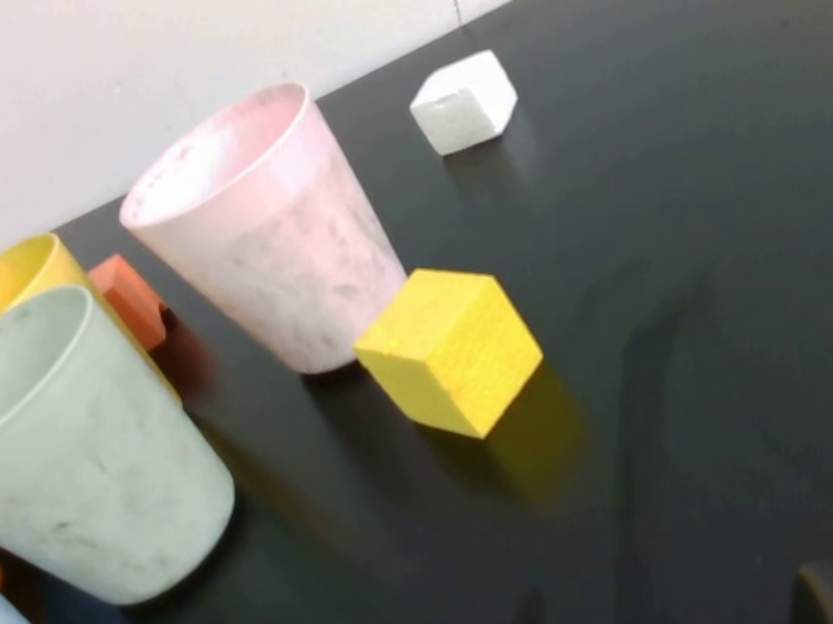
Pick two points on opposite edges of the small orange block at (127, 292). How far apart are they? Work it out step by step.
Physical size ≈ 5.0 cm
Endpoints: (103, 262), (164, 339)
Apparent size = sqrt((164 - 103)^2 + (339 - 262)^2) = 98 px
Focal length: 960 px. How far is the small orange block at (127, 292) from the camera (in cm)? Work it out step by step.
Distance from the camera = focal length * physical size / apparent size = 960 * 5.0 / 98 = 49.0 cm
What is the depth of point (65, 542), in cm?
28.8
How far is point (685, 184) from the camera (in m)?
0.337
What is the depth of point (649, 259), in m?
0.318
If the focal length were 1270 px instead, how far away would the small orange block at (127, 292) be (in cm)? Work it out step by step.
Distance from the camera = focal length * physical size / apparent size = 1270 * 5.0 / 98 = 64.8 cm
